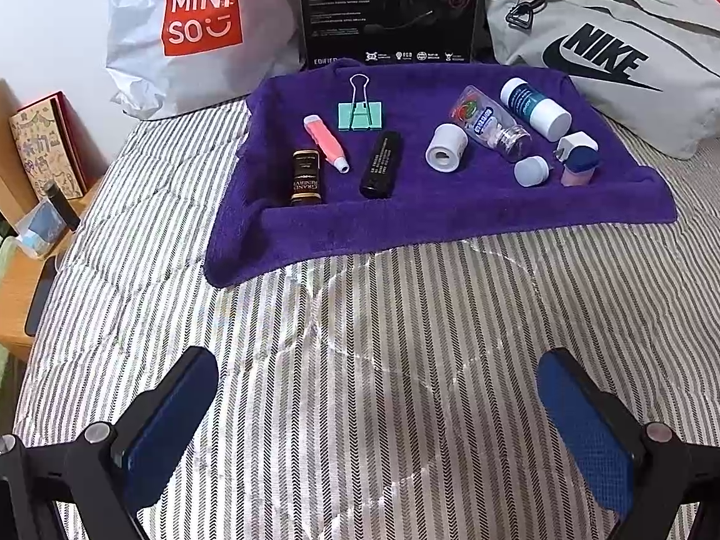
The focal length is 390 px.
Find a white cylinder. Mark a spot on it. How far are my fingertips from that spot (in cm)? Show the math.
Where the fingertips would meet: at (377, 339), depth ≈ 13.1 cm
White cylinder: at (445, 145), depth ≈ 29.9 cm
Forward = object depth − fingertip depth = 29.9 − 13.1 = 16.8 cm
Right of the fingertips ≈ 5.4 cm
Down from the fingertips ≈ -11.0 cm
Straight-line distance = √(forward² + right² + down²) = √(16.8² + 5.4² + (-11.0)²) = 20.8 cm
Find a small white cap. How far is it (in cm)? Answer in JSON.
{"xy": [531, 170], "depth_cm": 29.2}
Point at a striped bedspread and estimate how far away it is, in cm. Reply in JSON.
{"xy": [383, 369], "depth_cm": 21.5}
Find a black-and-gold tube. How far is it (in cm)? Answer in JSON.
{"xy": [305, 176], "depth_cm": 30.2}
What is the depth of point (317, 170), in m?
0.308
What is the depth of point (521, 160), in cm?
29.8
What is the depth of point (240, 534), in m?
0.148
